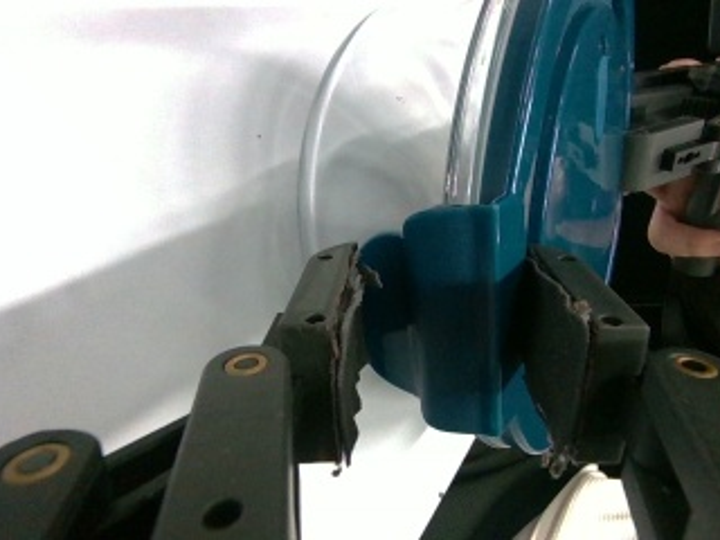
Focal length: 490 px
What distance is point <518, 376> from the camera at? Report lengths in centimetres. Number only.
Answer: 11
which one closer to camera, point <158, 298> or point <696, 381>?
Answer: point <696, 381>
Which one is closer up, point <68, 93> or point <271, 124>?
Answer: point <68, 93>
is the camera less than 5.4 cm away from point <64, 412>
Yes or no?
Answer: No.
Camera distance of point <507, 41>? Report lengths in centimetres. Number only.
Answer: 10
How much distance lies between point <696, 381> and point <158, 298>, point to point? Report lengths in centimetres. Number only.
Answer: 12
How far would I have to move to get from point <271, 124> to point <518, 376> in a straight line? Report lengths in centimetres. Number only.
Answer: 12
